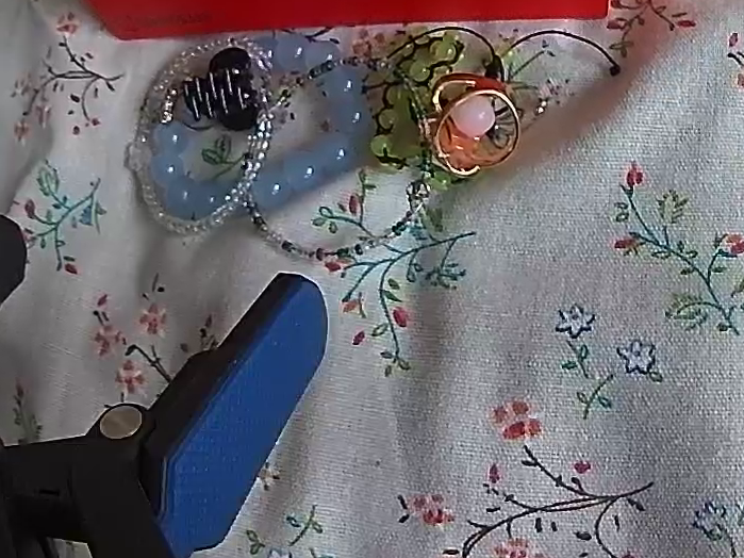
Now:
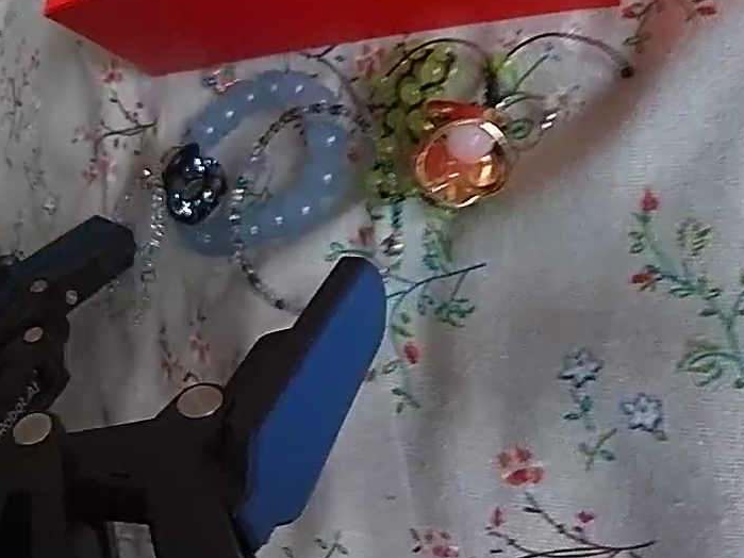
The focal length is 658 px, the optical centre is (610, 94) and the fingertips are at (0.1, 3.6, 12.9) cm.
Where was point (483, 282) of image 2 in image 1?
[474, 249]
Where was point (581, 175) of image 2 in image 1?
[574, 152]
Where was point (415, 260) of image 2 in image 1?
[403, 231]
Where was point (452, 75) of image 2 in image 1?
[461, 58]
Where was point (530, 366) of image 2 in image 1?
[526, 322]
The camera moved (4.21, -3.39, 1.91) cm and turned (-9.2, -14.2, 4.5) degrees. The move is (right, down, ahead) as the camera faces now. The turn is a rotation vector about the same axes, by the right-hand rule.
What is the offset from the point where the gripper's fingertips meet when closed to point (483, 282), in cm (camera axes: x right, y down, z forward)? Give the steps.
In image 1: (474, 249)
Lens distortion: small
Corrected for the turn = (474, 249) rotated by (9.2, 14.2, -4.5) degrees = (648, 142)
Parallax in x = 648 - 483 = 165 px
Pixels from centre = 648 - 610 = 38 px
Depth = (focal length * move right - pixels from centre * move ahead) / parallax = (658 * 4.21 - 38 * 1.91) / 165 = (2770.18 - 72.58) / 165 = 2697.6 / 165 = 16.3 cm
Right of the camera ≈ -3.3 cm
Down from the camera ≈ 4.9 cm
From the fingertips = (right, down, depth) - fingertips = (-3.3, 4.9, 16.3) - (0.1, 3.6, 12.9) = (-3.4, 1.3, 3.4) cm
Would closing now pinch that exact spot? no
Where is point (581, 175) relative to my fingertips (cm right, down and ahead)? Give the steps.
In image 1: (574, 152)
Lens distortion: small
Corrected for the turn = (574, 152) rotated by (9.2, 14.2, -4.5) degrees = (739, 42)
Parallax in x = 739 - 581 = 158 px
Pixels from centre = 739 - 610 = 129 px
Depth = (focal length * move right - pixels from centre * move ahead) / parallax = (658 * 4.21 - 129 * 1.91) / 158 = (2770.18 - 246.39) / 158 = 2523.79 / 158 = 16.0 cm
Right of the camera = (x - centre x) * depth / focal length = (581 - 610) * 16.0 / 658 = -0.7 cm
Down from the camera = (y - centre y) * depth / focal length = (175 - 94) * 16.0 / 658 = 2.0 cm
From the fingertips = (right, down, depth) - fingertips = (-0.7, 2.0, 16.0) - (0.1, 3.6, 12.9) = (-0.8, -1.6, 3.1) cm
Would closing now pinch that exact spot? no
